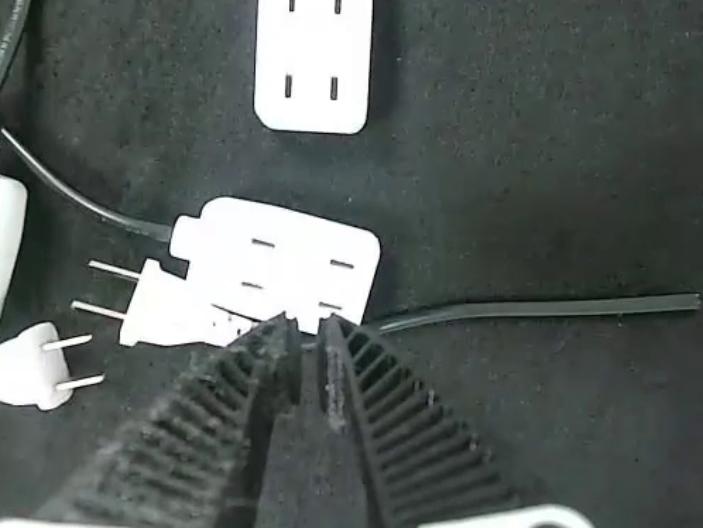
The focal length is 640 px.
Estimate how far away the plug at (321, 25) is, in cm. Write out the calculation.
Physical span ≈ 3.0 cm
Edges: (257, 23), (371, 28)
Span in pixels = √((371 - 257)² + (28 - 23)²) = 114 px
Depth = focal length · physical span / span in pixels = 640 · 3.0 / 114 = 16.8 cm
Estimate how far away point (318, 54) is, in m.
0.165
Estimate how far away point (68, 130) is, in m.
0.186
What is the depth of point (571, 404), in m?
0.190
